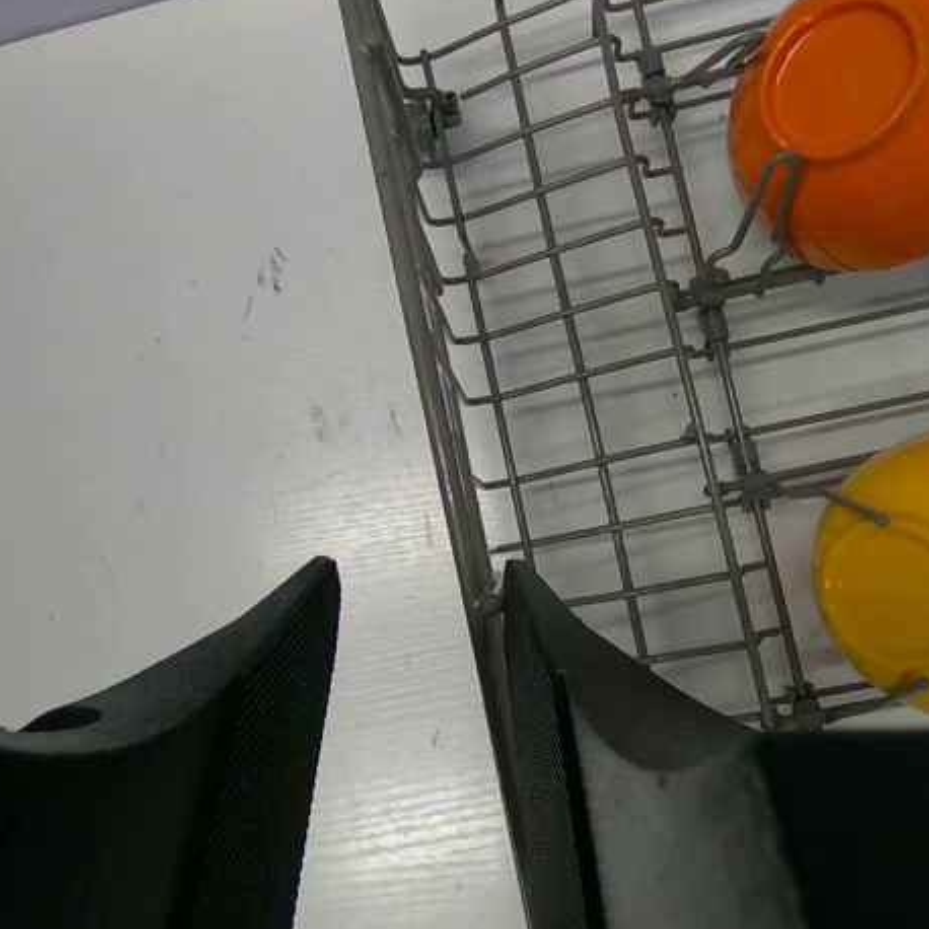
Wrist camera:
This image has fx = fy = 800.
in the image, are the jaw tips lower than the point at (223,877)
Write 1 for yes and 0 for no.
0
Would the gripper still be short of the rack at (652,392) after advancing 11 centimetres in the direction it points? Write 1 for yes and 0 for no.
1
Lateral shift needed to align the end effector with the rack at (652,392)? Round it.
Right: 10 centimetres
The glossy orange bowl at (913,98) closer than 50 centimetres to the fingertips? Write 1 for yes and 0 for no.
1
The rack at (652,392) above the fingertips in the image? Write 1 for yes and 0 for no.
1
